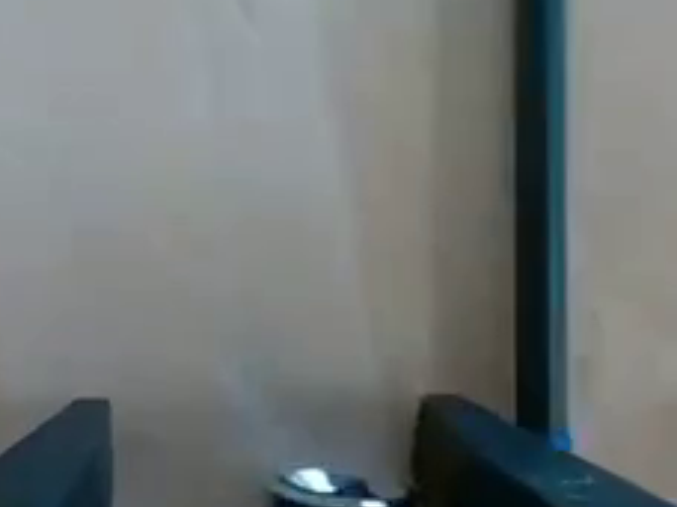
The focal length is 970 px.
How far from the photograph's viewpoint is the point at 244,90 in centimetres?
11.0

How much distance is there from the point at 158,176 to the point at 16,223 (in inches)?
0.67

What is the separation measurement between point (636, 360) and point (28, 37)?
7.8 cm

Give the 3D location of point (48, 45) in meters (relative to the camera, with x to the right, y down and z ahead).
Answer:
(-0.033, -0.024, 0.107)

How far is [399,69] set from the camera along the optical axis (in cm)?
11.3

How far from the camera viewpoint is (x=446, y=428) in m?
0.101

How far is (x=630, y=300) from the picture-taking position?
0.116 metres

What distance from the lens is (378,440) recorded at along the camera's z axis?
0.364ft

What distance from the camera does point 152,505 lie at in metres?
0.107

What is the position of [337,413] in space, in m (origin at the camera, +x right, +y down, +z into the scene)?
(-0.001, 0.018, 0.110)

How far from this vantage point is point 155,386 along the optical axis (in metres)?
0.107

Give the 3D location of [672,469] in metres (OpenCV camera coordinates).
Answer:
(0.037, 0.025, 0.116)

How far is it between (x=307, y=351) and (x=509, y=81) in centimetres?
3.8

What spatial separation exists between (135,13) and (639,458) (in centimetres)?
7.7

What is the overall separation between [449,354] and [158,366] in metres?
0.033

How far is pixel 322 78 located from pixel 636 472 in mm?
57

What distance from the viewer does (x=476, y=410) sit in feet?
0.343

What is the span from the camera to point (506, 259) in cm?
11.4
